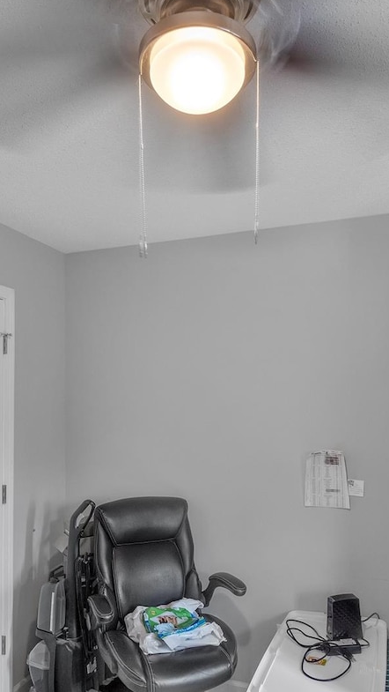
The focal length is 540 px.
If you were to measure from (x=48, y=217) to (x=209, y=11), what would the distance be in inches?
69.0

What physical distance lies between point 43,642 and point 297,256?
240 centimetres

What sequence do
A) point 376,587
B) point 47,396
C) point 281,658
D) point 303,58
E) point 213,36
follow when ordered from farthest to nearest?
point 47,396 → point 376,587 → point 281,658 → point 303,58 → point 213,36

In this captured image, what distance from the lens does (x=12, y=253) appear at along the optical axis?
9.60 feet

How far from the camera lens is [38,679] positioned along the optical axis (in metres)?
2.60

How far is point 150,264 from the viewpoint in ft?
10.6

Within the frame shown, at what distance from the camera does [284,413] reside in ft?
9.41

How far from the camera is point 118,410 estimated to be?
322 cm

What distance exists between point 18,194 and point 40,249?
738 millimetres

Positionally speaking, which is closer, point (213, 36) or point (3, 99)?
point (213, 36)

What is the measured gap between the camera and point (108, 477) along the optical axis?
3.19m

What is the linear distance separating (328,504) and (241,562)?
582 millimetres

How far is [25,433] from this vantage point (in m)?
2.94

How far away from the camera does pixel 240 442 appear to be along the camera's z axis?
2.93 metres

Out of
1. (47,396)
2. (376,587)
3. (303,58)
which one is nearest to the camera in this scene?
(303,58)

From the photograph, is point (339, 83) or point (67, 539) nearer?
point (339, 83)

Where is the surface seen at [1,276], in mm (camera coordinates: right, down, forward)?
(-999, -354, 2829)

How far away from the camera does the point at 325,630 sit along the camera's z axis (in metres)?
2.48

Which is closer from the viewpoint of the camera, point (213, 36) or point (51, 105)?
point (213, 36)

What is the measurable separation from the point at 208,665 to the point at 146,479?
112 cm

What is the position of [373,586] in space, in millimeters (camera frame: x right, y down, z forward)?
(890, 1195, 2610)

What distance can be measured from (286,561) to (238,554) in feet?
0.87

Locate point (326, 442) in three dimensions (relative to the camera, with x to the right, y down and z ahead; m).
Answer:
(0.68, 0.50, 2.77)
